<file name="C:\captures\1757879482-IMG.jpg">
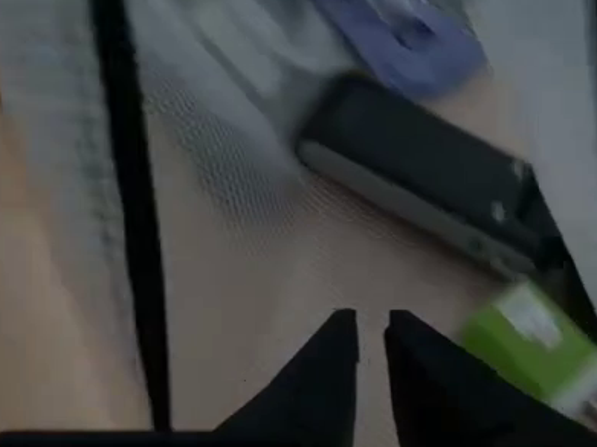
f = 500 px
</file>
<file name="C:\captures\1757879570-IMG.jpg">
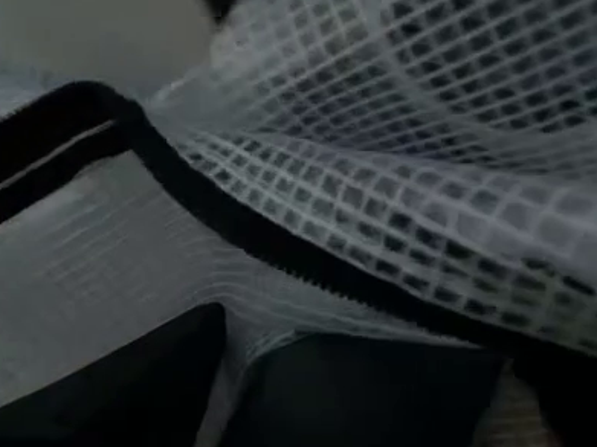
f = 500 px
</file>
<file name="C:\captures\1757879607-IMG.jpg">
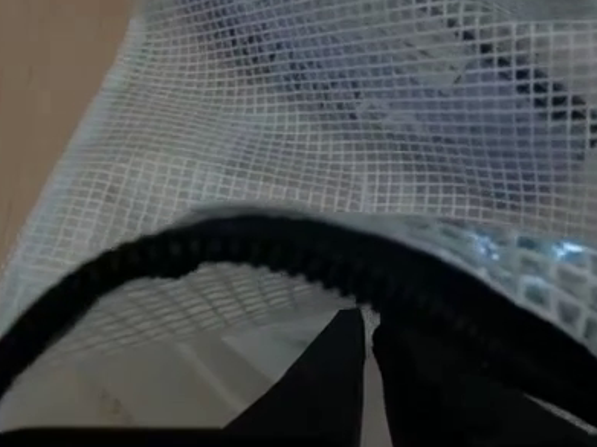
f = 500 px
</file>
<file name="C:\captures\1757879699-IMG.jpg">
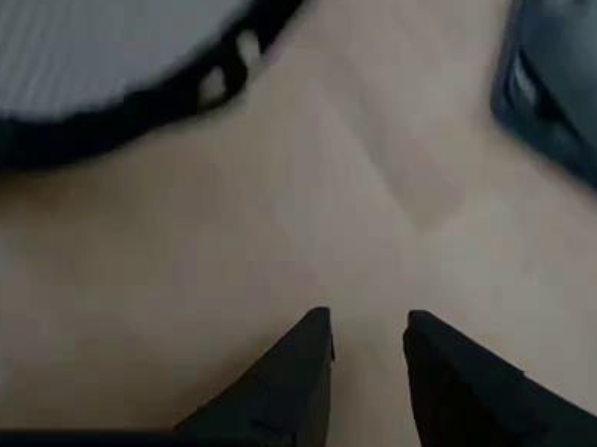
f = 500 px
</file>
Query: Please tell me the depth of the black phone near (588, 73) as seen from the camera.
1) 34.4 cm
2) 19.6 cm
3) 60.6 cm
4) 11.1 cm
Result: 2
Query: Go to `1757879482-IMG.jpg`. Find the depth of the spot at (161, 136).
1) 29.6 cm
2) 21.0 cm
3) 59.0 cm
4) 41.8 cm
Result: 2
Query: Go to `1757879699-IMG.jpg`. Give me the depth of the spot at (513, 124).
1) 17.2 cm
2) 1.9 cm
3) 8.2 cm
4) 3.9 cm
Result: 1
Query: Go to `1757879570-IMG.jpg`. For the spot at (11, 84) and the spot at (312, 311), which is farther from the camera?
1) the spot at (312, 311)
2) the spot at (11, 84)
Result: 2
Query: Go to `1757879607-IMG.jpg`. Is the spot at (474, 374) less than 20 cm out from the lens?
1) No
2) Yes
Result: 2
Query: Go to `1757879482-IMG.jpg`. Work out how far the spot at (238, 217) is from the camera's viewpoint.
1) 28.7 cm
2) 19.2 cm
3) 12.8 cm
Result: 2
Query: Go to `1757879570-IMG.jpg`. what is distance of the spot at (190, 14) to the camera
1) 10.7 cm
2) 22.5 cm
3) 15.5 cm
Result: 3
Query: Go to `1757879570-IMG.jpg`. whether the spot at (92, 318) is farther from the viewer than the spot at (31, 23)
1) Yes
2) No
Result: 2
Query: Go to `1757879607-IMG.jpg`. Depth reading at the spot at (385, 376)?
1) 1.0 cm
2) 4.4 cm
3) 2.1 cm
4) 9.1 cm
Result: 4
